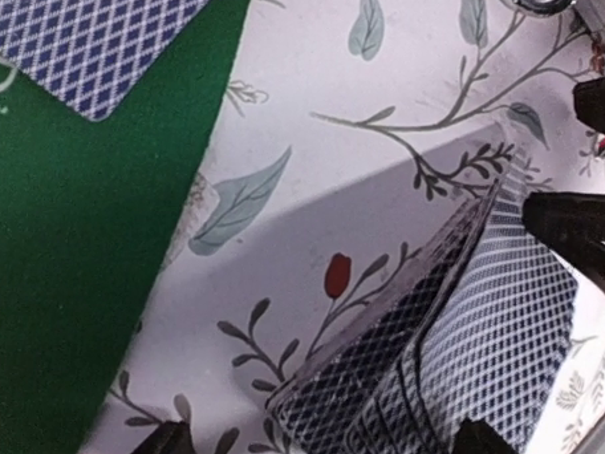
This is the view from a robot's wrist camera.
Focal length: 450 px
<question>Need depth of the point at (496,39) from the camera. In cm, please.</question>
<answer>13.4 cm</answer>
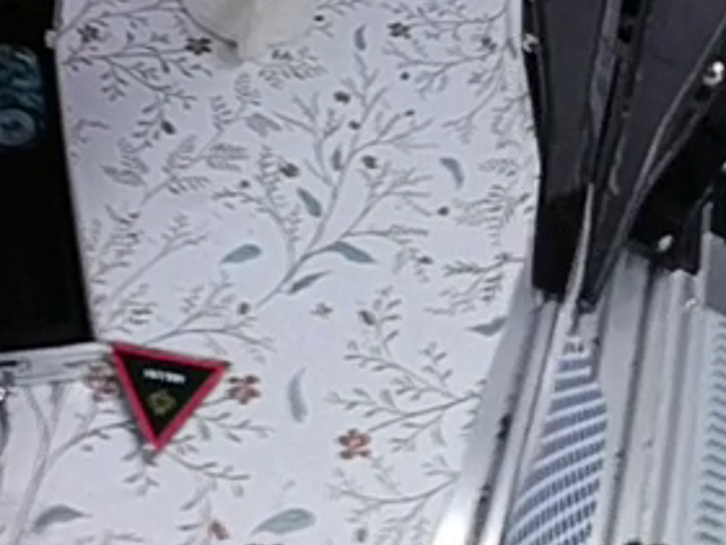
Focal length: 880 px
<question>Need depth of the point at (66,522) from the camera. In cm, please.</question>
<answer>38.4 cm</answer>
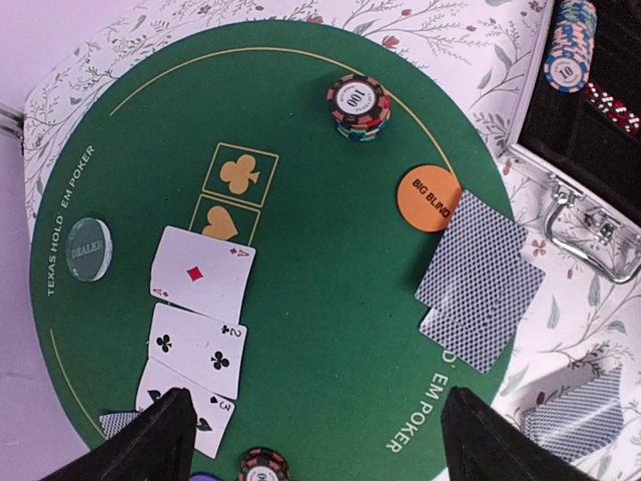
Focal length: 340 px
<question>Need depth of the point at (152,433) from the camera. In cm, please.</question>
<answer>6.7 cm</answer>
